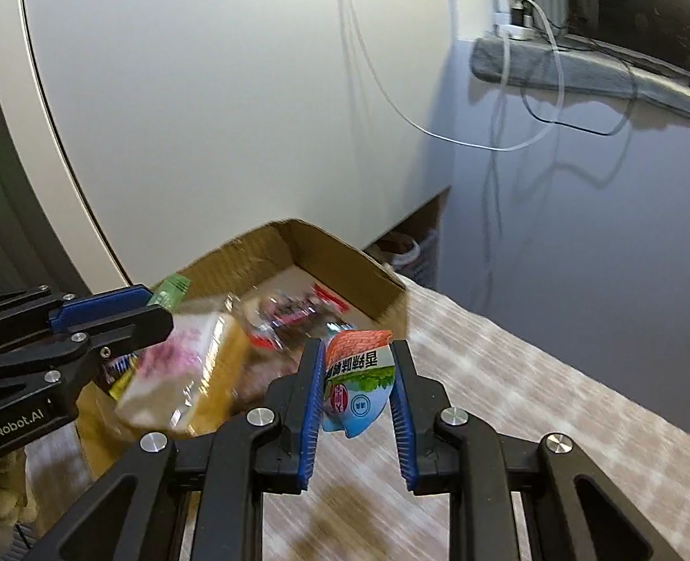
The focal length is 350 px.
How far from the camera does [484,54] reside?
480 mm

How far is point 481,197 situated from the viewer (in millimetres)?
687

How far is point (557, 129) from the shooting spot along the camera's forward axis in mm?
478

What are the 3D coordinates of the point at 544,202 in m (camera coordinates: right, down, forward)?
(0.380, -0.145, 0.579)

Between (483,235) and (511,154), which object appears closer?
(511,154)

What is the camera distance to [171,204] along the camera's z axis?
0.324m

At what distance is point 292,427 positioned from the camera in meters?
0.078

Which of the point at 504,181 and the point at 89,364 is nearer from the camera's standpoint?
the point at 89,364

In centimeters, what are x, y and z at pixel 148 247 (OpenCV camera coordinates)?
(-20.7, -3.2, 32.5)

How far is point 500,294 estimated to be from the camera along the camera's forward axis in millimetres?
785

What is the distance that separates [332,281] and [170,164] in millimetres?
200

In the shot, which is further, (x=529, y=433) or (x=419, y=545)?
(x=529, y=433)

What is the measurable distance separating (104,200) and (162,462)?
11.92 inches

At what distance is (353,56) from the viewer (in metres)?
0.394

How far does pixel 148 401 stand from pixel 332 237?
200 mm

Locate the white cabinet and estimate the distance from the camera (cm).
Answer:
(236, 73), 30.5 cm

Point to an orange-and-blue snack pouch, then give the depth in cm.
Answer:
(358, 386), 10.1 cm

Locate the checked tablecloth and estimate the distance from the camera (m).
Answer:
[549, 413], 0.219 m

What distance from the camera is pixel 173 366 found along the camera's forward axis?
8.30 inches

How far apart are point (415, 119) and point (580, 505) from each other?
59.5 cm
